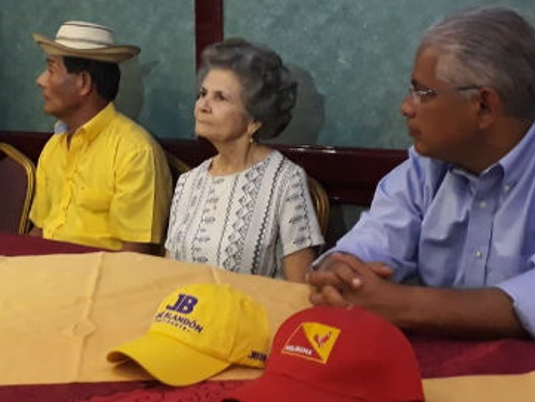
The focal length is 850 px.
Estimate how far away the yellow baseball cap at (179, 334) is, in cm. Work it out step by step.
Endpoints: (106, 357), (268, 317)
Real size ≈ 23.9 cm
Size in the image = √((268 - 106)² + (357 - 317)²) = 167 px
Depth = focal length × real size / size in the image = 850 × 23.9 / 167 = 121.6 cm
